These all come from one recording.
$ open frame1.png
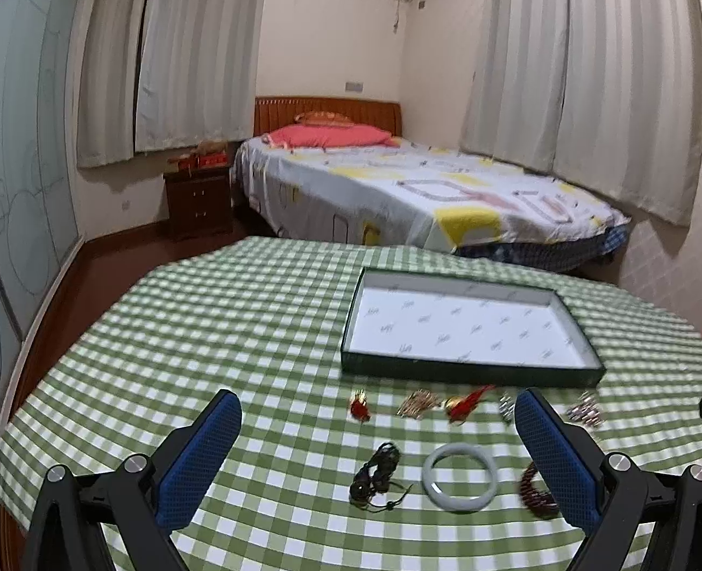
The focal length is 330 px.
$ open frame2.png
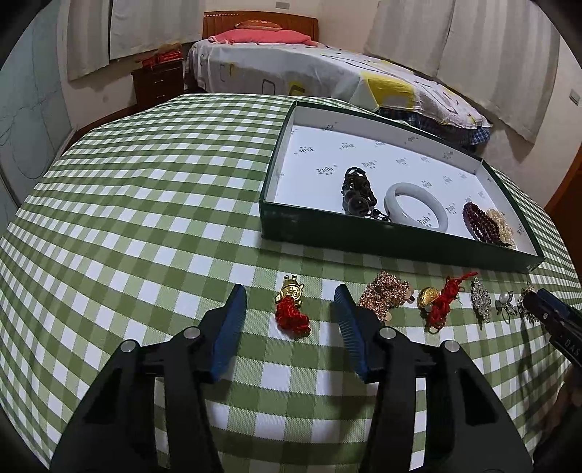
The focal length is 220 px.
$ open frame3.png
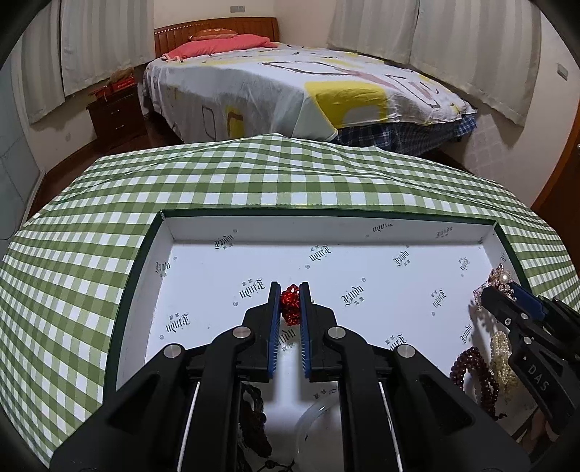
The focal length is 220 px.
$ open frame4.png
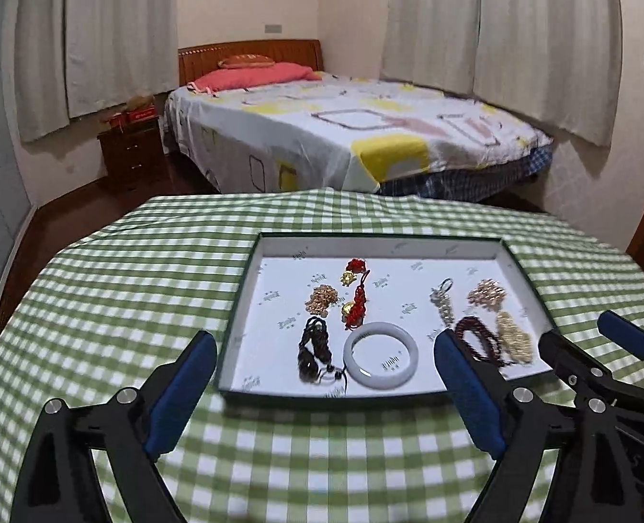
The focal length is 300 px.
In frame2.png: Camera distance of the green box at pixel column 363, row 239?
0.5 feet
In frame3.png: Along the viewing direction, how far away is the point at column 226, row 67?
1.4 feet
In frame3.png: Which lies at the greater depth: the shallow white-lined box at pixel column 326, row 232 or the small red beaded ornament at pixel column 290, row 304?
The shallow white-lined box
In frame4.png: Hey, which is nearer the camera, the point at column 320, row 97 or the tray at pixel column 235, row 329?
The tray at pixel column 235, row 329
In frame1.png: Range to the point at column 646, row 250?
4.2 feet
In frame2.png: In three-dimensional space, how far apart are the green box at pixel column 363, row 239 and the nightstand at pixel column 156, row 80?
7.0 feet
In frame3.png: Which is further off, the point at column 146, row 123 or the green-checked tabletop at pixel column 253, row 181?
The point at column 146, row 123
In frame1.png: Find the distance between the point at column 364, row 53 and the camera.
8.2 feet
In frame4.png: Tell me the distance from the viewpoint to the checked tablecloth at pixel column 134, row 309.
1.0 feet
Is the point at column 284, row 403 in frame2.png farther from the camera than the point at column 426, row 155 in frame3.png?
No
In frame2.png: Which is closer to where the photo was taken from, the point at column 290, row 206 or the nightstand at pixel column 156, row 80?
The point at column 290, row 206
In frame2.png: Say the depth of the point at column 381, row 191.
0.7 feet
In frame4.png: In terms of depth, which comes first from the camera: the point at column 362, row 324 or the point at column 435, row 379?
The point at column 435, row 379
